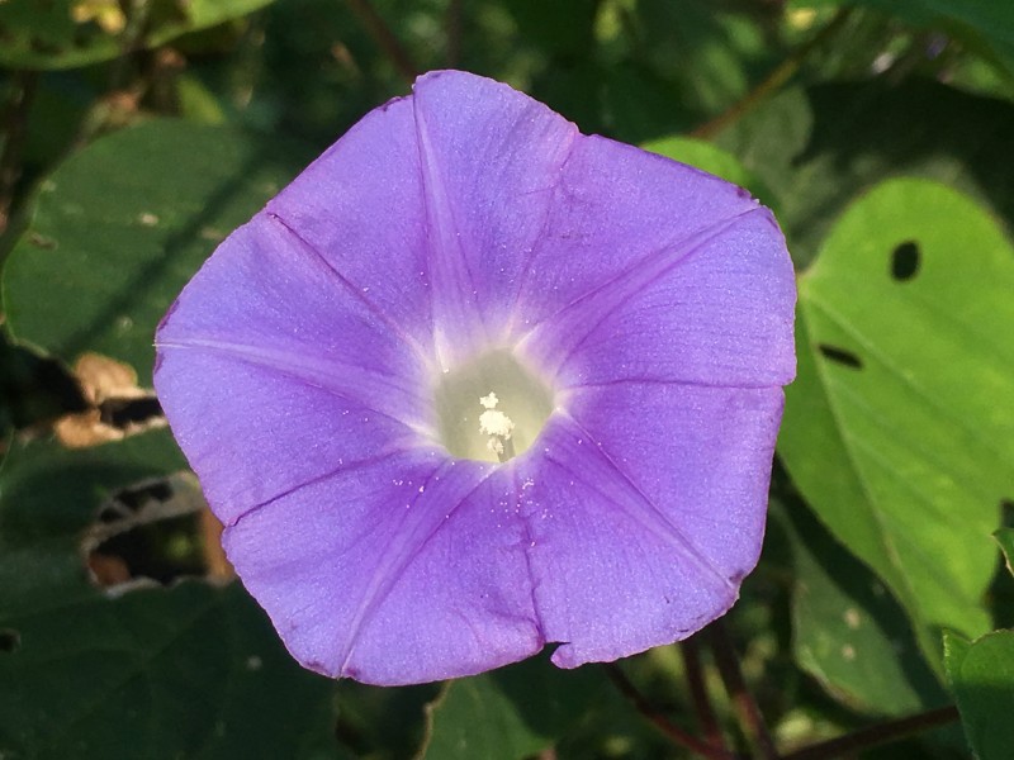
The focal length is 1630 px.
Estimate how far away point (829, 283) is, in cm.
19.0
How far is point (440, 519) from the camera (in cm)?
15.5
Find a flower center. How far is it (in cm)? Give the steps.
Position in the image: (491, 408)
Endpoints: (440, 427), (548, 386)
Span in the image = √((548 − 440)² + (427 − 386)²) = 116 px
Real span ≈ 1.3 cm
Distance = focal length × real span ÷ span in the image = 1630 × 1.3 ÷ 116 = 18.3 cm
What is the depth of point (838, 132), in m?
0.21
